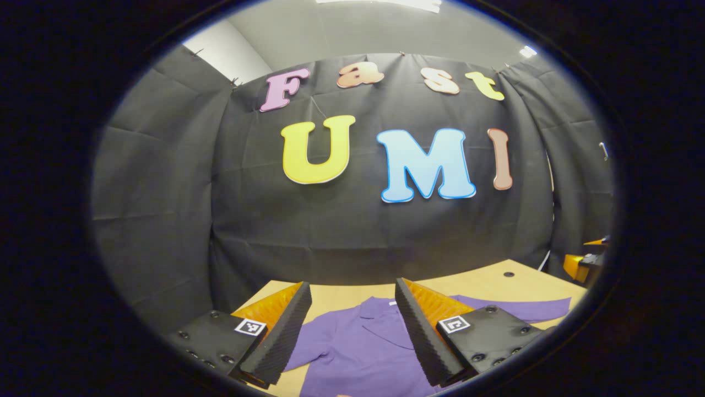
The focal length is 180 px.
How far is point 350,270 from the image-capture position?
0.720 metres

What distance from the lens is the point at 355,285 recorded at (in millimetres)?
714

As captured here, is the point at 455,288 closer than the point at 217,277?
Yes

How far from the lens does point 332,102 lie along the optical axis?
0.779 m

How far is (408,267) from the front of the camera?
68.8 centimetres

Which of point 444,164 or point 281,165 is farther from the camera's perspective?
point 281,165

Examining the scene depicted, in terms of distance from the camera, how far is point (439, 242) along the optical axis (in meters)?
0.670

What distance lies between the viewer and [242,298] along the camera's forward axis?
80.3 centimetres

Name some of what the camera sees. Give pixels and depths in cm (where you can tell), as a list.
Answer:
- purple collared shirt (358,347)
- wooden table (484,284): 48.1 cm

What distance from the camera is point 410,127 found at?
70.6cm

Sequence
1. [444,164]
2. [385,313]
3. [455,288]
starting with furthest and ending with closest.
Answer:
[444,164], [455,288], [385,313]

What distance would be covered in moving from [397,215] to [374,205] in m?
0.105

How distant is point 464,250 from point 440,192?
325mm

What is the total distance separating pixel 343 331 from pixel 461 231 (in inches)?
25.20

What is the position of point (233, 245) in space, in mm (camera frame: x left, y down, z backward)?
(656, 270, -795)

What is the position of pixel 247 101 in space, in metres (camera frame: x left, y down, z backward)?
(0.721, -0.795, -0.859)

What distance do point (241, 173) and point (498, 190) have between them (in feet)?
4.317

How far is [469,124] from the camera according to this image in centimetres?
65.6
